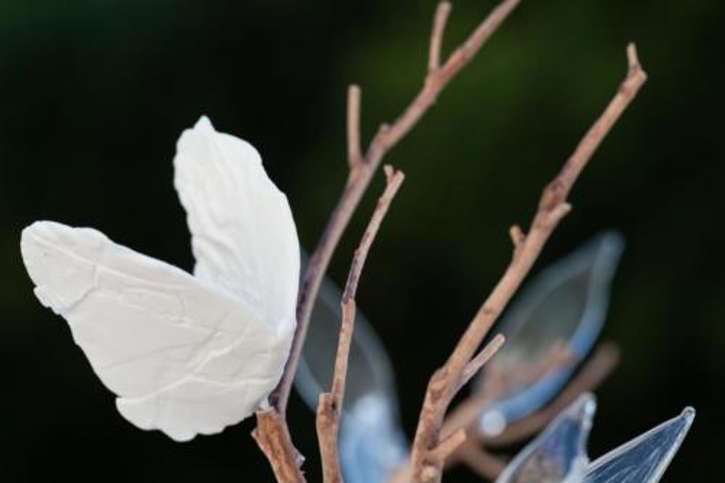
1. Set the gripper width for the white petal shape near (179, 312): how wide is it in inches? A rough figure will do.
2
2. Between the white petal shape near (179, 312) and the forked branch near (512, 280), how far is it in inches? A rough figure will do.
2
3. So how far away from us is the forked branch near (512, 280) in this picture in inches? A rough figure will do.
10
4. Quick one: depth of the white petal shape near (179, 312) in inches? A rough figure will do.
10
